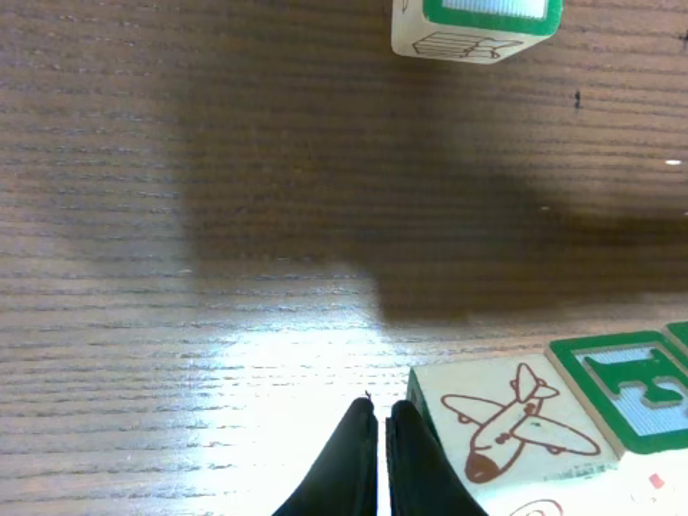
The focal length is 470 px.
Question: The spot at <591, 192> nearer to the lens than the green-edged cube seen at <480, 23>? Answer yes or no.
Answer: no

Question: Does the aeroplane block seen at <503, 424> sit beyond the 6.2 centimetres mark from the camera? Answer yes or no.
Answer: yes

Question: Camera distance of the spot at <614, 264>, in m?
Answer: 0.138 metres

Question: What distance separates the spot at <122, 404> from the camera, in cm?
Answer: 13.0 centimetres

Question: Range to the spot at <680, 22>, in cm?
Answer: 12.4 centimetres

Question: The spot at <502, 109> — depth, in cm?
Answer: 12.4 centimetres

